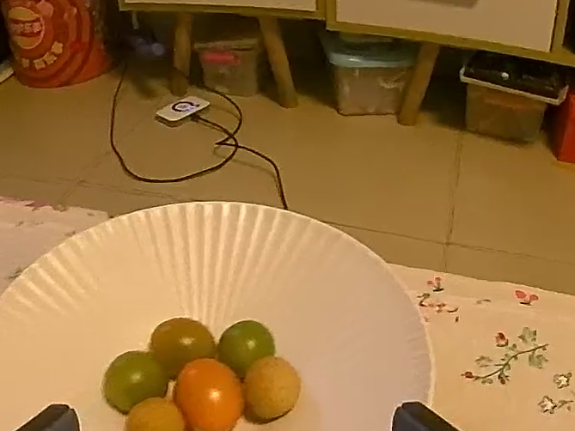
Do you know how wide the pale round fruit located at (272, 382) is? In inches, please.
roughly 1.0 in

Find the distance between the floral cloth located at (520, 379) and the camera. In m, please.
roughly 0.300 m

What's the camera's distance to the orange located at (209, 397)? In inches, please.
roughly 10.9 in

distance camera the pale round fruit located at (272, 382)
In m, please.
roughly 0.279 m

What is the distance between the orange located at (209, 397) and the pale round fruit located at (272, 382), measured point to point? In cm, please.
roughly 2.8 cm

